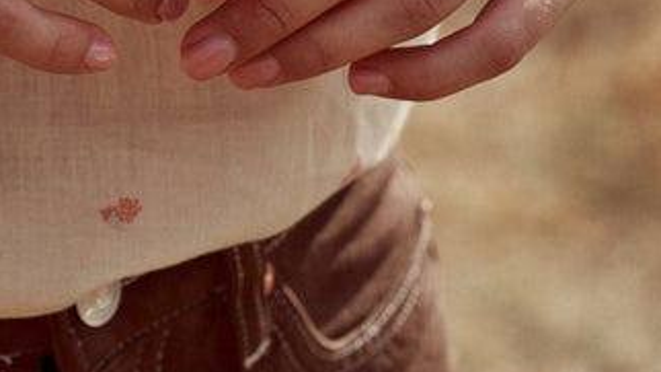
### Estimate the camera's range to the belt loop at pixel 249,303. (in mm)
Approx. 697 mm

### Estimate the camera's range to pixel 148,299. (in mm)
Approx. 684 mm

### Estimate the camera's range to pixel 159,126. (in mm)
Approx. 669 mm

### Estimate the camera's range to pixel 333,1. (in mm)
Approx. 621 mm

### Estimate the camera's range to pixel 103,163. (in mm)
Approx. 662 mm

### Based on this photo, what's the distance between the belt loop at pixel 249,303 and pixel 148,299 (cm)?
Approx. 3.4 cm

